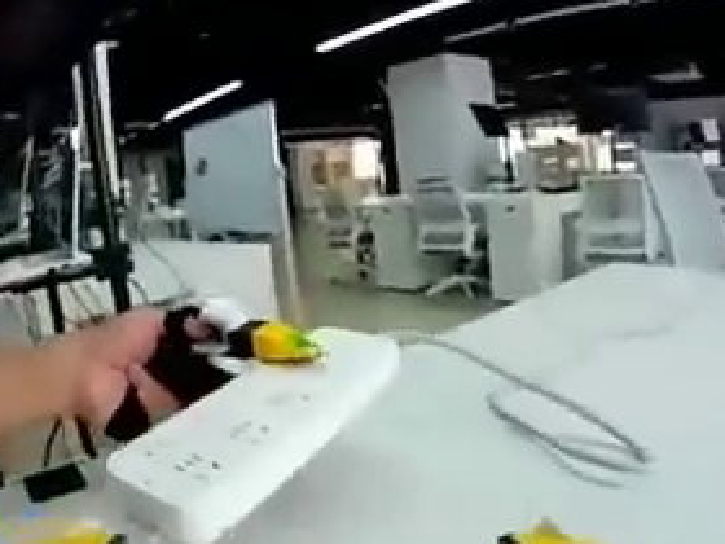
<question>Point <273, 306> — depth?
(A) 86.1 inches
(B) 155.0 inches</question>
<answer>A</answer>
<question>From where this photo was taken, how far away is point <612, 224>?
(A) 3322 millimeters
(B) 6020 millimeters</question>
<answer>A</answer>
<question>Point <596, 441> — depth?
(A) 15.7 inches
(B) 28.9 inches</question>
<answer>A</answer>
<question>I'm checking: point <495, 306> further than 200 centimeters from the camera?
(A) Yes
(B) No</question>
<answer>A</answer>
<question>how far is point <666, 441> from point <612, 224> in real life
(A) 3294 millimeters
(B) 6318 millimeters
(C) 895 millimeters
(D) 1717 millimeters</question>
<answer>A</answer>
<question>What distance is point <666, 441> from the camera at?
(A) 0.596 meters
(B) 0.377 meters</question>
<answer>B</answer>
